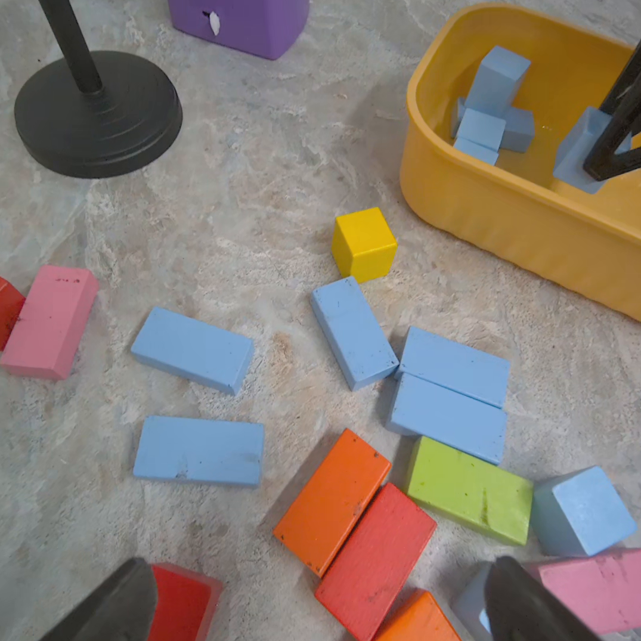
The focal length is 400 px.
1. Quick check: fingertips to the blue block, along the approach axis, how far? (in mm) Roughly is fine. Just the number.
196
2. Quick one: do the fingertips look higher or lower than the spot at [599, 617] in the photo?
higher
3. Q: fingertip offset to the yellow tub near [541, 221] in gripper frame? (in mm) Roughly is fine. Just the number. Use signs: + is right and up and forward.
[120, 43, 162]
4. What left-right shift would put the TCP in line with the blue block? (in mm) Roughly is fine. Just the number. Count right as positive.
148
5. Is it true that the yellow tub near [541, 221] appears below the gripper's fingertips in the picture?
no
